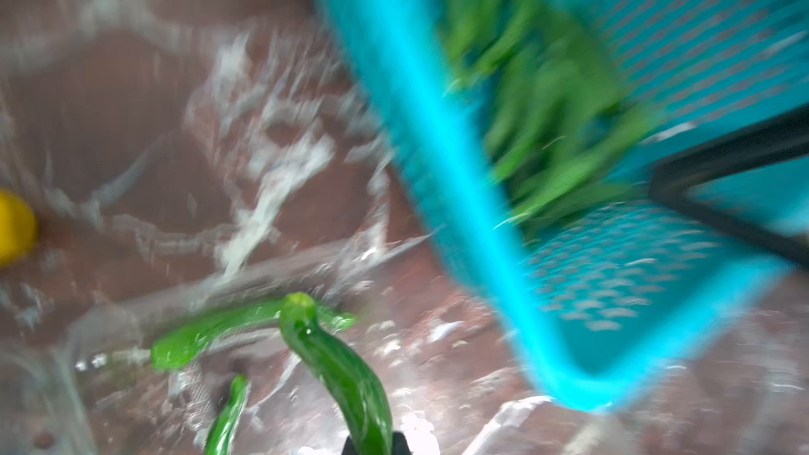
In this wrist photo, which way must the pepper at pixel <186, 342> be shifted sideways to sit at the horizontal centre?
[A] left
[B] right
B
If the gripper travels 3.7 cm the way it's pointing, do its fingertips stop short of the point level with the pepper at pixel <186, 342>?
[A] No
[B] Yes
B
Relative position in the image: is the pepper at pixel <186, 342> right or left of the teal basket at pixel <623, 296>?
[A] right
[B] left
B
